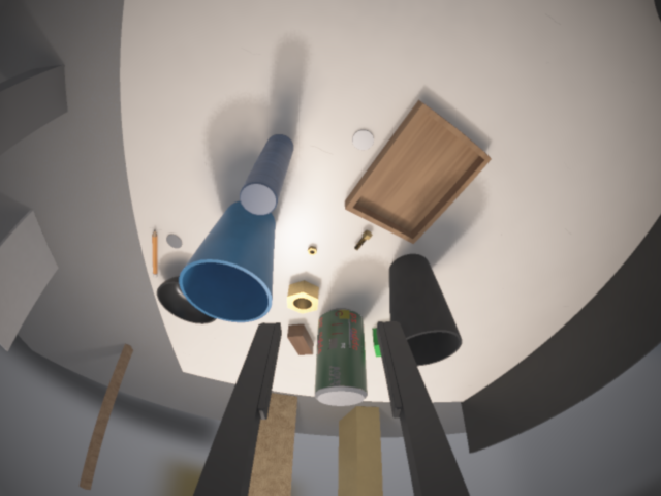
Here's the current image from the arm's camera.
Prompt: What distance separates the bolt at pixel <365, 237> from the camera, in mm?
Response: 306

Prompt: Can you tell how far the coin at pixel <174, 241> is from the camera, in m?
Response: 0.323

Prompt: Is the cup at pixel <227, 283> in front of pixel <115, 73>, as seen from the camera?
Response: Yes

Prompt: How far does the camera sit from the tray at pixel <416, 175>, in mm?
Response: 263

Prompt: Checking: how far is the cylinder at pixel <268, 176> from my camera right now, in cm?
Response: 18.4

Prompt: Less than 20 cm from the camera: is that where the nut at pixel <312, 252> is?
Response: No

